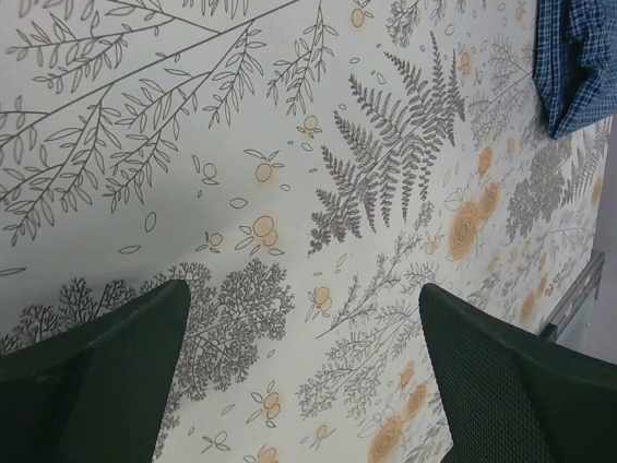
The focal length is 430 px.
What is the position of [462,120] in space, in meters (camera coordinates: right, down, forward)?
(0.104, -0.075, 0.290)

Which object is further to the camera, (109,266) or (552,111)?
(552,111)

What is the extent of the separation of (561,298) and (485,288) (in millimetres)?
272

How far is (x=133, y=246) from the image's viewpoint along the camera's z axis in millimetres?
153

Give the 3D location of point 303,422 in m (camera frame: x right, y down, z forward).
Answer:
(-0.003, 0.111, 0.246)

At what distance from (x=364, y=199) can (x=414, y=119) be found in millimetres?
59

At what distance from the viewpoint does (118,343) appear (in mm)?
95

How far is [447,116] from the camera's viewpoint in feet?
0.906

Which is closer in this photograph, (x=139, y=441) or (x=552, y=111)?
(x=139, y=441)

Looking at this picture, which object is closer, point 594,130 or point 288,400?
point 288,400

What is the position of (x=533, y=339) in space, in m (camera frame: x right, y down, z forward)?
(0.050, 0.024, 0.094)

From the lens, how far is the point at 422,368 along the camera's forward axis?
0.335 m

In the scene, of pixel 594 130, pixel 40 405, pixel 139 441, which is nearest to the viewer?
pixel 40 405

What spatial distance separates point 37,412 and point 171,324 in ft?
0.219

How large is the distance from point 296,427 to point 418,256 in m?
0.135

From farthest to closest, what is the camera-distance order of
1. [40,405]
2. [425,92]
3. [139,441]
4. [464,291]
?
[464,291] → [425,92] → [139,441] → [40,405]

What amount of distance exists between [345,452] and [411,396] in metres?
0.076

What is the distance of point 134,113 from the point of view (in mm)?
143

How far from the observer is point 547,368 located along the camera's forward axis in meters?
0.074

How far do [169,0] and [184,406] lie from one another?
6.28 inches

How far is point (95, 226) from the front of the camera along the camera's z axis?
14.3 cm

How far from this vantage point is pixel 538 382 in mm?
73

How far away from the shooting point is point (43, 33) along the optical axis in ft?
0.397
